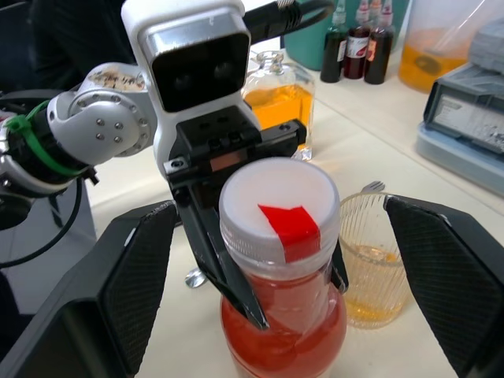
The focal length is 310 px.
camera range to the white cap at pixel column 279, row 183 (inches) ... 3.8
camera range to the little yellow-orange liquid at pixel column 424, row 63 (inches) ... 19.9
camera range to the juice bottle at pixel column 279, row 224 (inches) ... 3.3
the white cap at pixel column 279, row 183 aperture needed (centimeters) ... 3.4
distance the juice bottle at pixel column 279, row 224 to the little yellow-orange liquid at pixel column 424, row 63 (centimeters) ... 54.4
